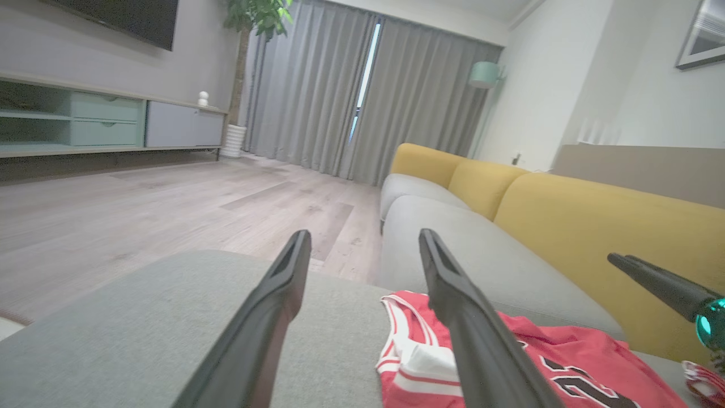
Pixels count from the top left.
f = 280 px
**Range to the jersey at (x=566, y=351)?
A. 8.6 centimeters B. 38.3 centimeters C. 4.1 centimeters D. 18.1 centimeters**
B

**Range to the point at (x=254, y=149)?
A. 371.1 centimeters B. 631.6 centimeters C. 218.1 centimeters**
A

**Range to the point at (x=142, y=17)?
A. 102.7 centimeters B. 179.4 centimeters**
B

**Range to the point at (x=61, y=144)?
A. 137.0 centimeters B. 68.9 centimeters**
A

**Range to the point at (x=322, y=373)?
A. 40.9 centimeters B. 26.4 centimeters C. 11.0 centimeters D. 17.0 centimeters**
B

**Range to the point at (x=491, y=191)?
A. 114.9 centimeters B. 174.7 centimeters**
B

